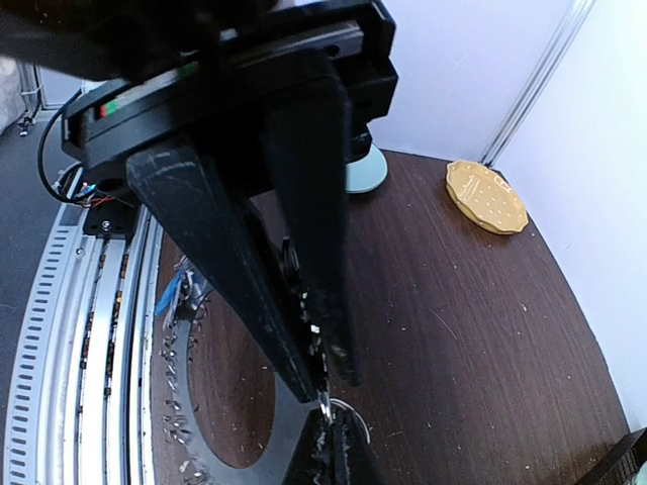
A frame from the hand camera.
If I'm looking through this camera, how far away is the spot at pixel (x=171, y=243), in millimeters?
387 millimeters, roughly.

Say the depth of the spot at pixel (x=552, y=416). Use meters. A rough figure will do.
Its depth is about 0.36 meters.

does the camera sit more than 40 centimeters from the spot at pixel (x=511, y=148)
yes

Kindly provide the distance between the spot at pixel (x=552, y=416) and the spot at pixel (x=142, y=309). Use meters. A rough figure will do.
~0.54 meters

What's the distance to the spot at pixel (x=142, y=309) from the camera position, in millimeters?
325 millimeters from the camera.

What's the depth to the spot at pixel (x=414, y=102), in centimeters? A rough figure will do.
I'd estimate 65 centimeters.

